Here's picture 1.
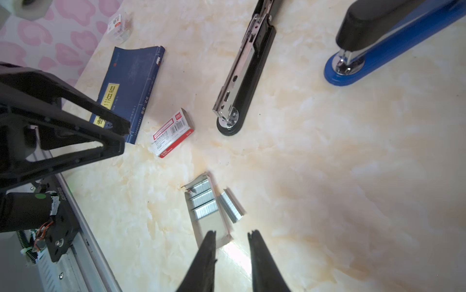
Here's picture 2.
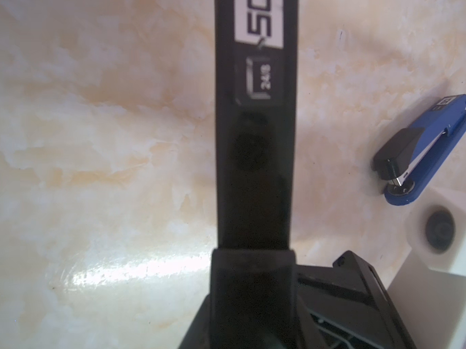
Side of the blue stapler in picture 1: right.
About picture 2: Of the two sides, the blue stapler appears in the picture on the right.
